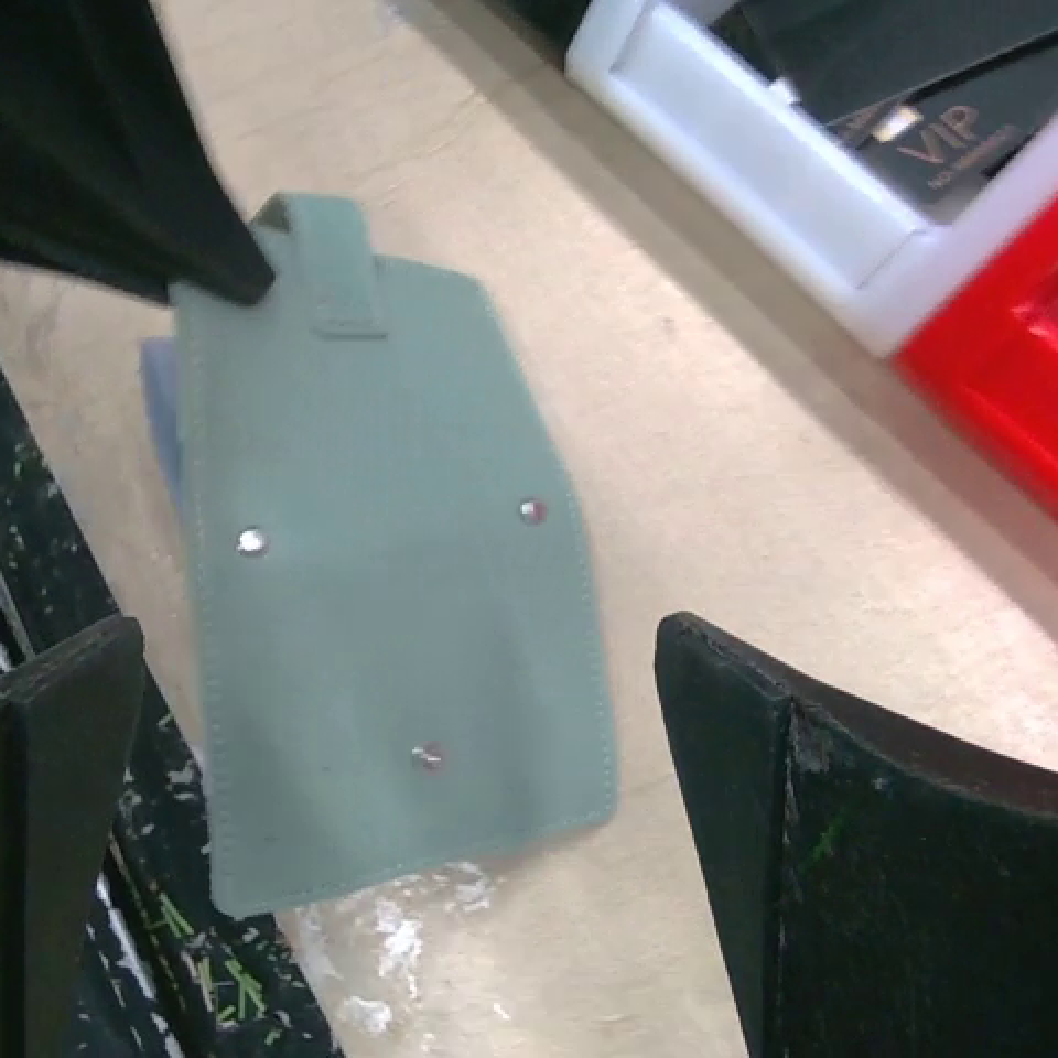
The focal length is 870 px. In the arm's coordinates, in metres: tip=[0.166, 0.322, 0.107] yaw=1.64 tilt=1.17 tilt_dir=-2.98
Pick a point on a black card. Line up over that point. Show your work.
Black card: pixel (851, 56)
Going straight down, the gripper lands at: (448, 670)
Gap right in the picture: about 0.113 m
Gap up in the picture: about 0.166 m
Picture right, in the arm's axes = (cos(yaw), sin(yaw)) = (cos(1.64), sin(1.64)) = (-0.069, 0.998)
Picture up, in the arm's axes = (-sin(yaw), cos(yaw)) = (-0.998, -0.069)
Move = gap right * picture right + gap up * picture up = 0.113 * (-0.069, 0.998) + 0.166 * (-0.998, -0.069) = (-0.173, 0.101) m
Goal = tip + move = (0.166, 0.322) + (-0.173, 0.101) = (-0.007, 0.423) m
Length of the move = sqrt((-0.173)^2 + 0.101^2) = 0.200 m
Already lined up (within 0.02 m)? 0.200 >= 0.02, so no
